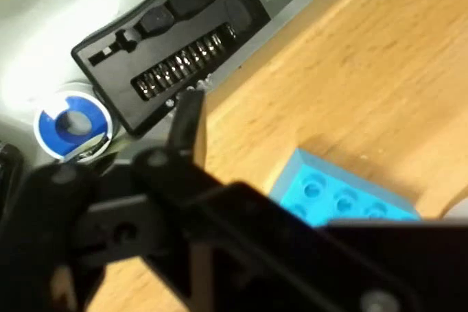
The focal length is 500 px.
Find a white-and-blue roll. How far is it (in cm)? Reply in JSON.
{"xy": [63, 144], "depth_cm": 36.5}
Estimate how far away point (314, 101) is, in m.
0.226
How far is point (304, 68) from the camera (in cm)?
22.1
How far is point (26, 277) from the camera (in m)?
0.079
